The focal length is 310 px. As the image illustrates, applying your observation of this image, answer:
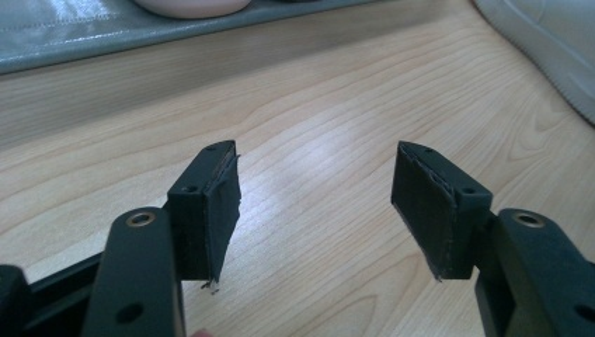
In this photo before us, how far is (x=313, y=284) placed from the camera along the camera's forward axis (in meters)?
0.149

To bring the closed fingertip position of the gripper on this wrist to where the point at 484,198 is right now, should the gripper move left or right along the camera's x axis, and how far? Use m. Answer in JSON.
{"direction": "right", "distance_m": 0.042}

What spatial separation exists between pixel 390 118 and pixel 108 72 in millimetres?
188

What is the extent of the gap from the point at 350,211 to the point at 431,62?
0.646 feet

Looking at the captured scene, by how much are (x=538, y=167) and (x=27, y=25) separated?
373mm

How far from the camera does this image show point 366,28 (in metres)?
0.285

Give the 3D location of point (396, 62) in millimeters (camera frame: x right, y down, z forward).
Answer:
(88, -95, 271)

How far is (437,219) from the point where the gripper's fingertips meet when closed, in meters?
0.045

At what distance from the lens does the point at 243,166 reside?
0.170 meters

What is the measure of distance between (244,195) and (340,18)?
0.204 metres

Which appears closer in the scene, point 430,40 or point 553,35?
point 430,40

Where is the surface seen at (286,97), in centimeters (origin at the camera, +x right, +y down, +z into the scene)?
(-0.7, -4.8, 20.8)

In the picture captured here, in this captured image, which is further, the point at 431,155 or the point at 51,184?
the point at 51,184

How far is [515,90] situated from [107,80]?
14.36 inches

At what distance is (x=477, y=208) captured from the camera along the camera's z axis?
0.248 feet

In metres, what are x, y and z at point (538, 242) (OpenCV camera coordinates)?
(0.050, 0.015, 0.063)

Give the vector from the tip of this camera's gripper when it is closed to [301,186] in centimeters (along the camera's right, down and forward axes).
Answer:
(-0.3, 1.5, 6.7)

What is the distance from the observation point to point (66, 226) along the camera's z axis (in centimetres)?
12.9

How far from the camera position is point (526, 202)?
0.228 m

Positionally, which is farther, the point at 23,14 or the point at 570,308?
the point at 23,14

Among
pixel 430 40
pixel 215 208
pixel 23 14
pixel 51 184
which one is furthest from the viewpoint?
pixel 430 40

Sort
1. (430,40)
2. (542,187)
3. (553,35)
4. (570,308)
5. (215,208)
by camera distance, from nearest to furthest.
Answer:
(570,308) < (215,208) < (542,187) < (430,40) < (553,35)

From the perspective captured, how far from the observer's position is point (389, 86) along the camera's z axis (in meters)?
0.250

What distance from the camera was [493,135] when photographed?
0.260 m

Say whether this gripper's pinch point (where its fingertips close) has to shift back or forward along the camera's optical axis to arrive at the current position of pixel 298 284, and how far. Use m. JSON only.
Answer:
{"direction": "forward", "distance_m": 0.039}

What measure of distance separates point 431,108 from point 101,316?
259 mm

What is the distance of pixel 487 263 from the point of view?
74mm
